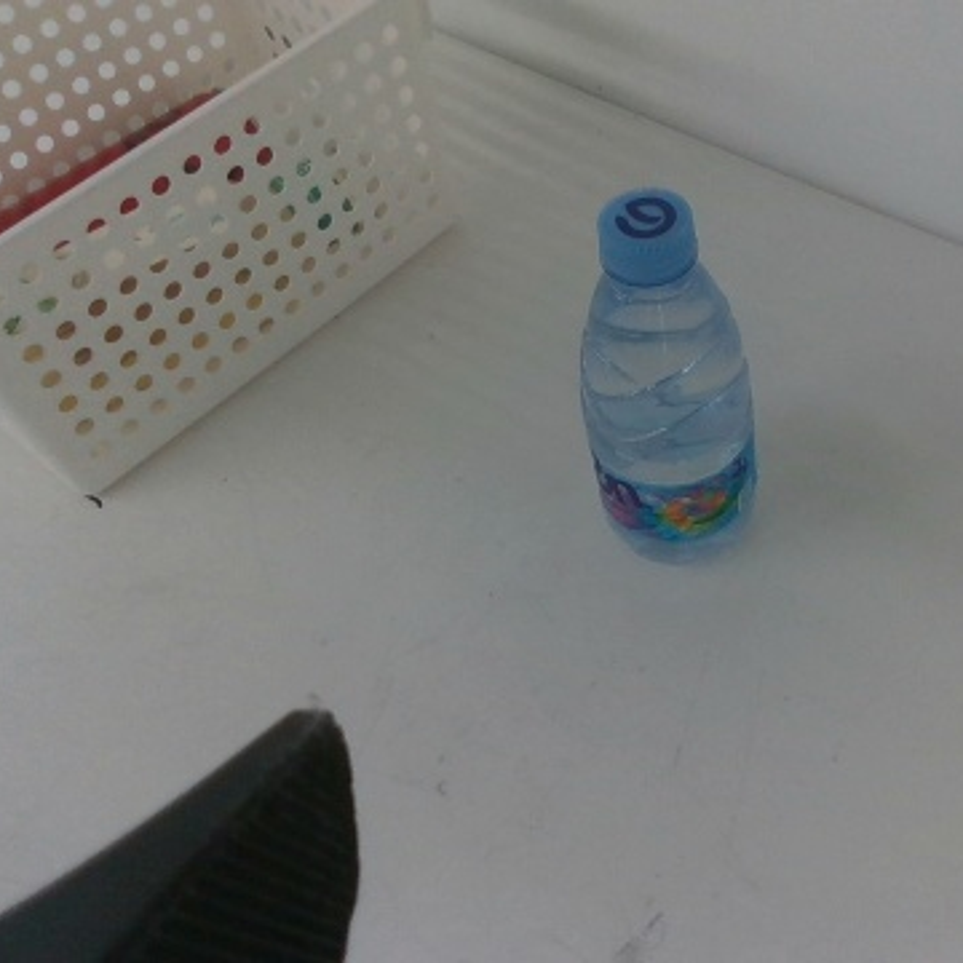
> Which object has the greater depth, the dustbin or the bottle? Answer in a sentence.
Out of the dustbin and the bottle, the one further from the camera is the dustbin.
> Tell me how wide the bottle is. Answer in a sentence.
A gripper closing on the bottle needs an opening of about 59 millimetres.
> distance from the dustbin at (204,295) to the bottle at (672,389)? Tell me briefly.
Straight-line distance, the dustbin to the bottle: 234 millimetres.
